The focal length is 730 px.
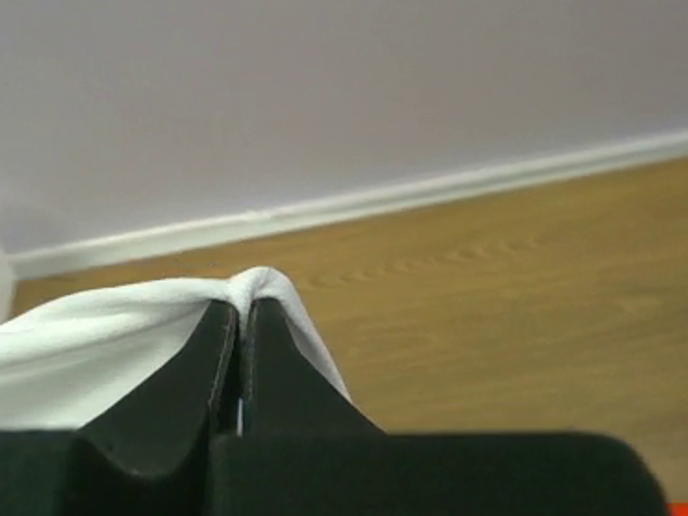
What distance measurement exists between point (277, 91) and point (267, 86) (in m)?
0.010

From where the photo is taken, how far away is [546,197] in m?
0.661

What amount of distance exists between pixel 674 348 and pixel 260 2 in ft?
1.313

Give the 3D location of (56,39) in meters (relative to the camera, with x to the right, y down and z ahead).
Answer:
(-0.226, -0.171, 0.545)

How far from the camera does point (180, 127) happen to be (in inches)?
24.96

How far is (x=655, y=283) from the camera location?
1.957 ft

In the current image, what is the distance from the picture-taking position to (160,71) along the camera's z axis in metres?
0.579

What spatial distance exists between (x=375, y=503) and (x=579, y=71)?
0.620 metres

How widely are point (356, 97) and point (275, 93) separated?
0.069 metres

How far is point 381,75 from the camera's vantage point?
593mm

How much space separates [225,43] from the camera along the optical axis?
558 mm

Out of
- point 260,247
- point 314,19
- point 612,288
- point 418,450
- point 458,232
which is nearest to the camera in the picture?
point 418,450

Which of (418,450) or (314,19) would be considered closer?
(418,450)

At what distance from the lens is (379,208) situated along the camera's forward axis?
0.701m

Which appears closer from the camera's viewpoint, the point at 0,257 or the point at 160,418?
the point at 160,418

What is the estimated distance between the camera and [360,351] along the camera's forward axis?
627 millimetres

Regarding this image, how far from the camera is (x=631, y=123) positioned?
0.656m

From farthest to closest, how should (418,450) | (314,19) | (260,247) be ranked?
(260,247), (314,19), (418,450)

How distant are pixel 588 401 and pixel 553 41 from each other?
0.900 ft

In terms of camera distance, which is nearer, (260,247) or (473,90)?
(473,90)

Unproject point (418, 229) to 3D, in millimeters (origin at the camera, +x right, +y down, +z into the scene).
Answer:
(67, -27, 678)

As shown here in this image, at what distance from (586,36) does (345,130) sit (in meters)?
0.210

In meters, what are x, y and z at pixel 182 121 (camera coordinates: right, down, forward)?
(-0.143, -0.121, 0.629)
